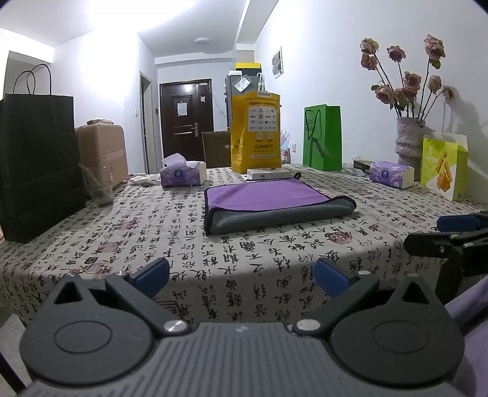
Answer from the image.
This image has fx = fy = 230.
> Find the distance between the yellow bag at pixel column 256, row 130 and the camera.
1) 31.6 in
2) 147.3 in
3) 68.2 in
1) 31.6 in
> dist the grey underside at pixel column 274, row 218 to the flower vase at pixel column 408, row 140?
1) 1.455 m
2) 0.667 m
2) 0.667 m
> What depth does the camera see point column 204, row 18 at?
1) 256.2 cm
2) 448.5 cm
1) 256.2 cm
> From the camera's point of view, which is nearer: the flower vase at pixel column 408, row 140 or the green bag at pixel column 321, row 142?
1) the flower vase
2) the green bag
1) the flower vase
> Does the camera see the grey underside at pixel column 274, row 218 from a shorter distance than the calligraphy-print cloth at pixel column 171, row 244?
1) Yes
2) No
2) No
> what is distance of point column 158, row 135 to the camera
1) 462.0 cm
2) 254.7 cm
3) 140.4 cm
1) 462.0 cm
